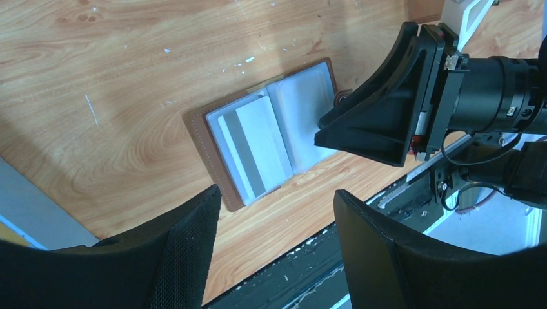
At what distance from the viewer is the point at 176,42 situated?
219 mm

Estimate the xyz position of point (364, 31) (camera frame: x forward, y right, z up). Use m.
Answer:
(0.308, 0.096, 0.140)

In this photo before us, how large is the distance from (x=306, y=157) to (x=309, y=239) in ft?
0.364

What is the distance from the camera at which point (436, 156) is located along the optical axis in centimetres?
42.9

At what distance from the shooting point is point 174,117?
0.756ft

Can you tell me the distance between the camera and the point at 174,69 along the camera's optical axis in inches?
8.75

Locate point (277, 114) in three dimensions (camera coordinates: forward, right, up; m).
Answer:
(0.264, -0.001, 0.040)

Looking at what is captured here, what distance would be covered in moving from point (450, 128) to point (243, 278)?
247 mm

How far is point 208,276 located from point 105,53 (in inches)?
8.56

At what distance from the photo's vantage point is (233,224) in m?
0.279

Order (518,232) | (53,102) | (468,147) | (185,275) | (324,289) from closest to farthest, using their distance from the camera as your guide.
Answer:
(185,275) → (53,102) → (324,289) → (468,147) → (518,232)

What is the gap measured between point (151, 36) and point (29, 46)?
0.244 ft

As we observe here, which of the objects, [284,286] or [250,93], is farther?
[284,286]

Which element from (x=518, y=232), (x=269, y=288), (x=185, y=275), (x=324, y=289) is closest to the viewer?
(x=185, y=275)

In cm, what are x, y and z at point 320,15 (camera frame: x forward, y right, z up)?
(27.7, 4.2, 14.2)

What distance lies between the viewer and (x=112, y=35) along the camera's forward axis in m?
0.197

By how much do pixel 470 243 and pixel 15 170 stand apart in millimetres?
685

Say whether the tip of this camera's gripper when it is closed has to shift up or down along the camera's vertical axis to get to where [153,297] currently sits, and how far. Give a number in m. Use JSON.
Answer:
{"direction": "down", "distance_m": 0.017}

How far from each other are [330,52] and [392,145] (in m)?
0.121

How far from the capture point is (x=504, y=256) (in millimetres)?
41

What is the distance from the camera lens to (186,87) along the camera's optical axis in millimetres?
230

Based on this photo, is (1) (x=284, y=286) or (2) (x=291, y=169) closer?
(2) (x=291, y=169)

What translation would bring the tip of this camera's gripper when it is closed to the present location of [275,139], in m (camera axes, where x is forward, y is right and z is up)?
(0.118, -0.003, 0.036)

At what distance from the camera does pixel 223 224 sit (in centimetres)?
27.4

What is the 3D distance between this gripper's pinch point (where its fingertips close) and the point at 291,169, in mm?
136

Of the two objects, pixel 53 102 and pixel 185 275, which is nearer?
pixel 185 275

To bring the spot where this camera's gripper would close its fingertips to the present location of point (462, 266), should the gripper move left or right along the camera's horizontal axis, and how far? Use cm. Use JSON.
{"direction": "right", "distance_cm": 3.1}
